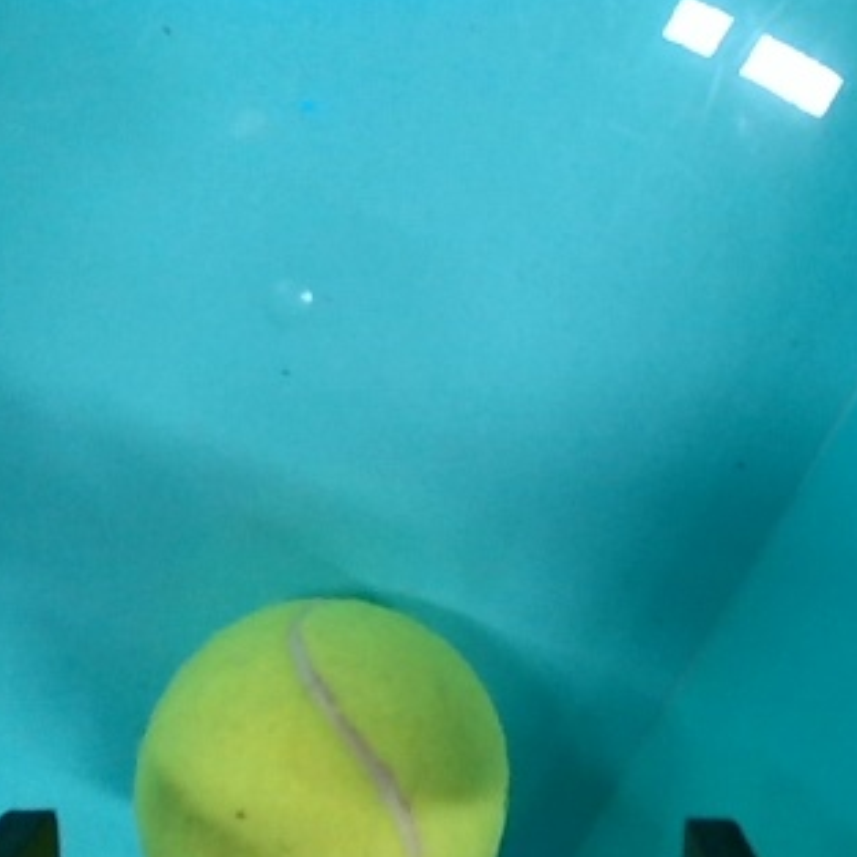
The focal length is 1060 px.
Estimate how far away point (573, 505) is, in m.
0.207
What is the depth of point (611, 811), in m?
0.231
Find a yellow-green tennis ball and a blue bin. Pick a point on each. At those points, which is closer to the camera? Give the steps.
Yellow-green tennis ball: at (324, 773), depth ≈ 16.6 cm
Blue bin: at (713, 253), depth ≈ 19.1 cm
Compare the depths: 16.6 < 19.1
Answer: yellow-green tennis ball
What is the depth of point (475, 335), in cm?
19.2
